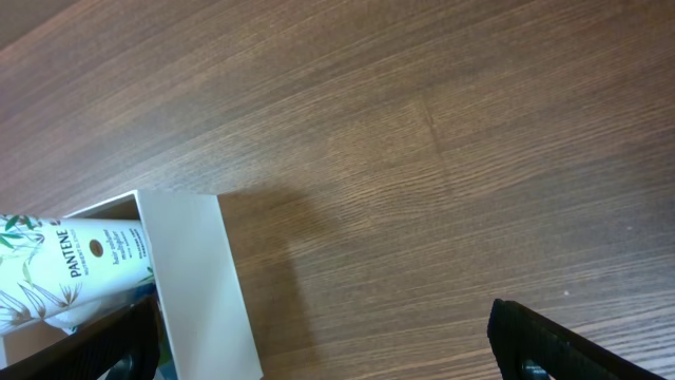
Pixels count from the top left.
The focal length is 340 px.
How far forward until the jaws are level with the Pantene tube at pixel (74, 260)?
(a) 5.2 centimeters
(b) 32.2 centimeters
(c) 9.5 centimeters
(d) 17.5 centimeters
c
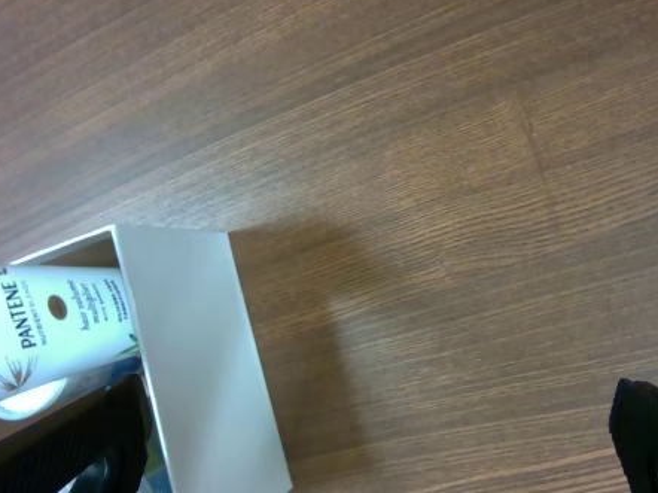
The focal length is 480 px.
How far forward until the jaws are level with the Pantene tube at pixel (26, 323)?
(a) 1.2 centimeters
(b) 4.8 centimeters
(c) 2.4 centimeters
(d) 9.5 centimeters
d
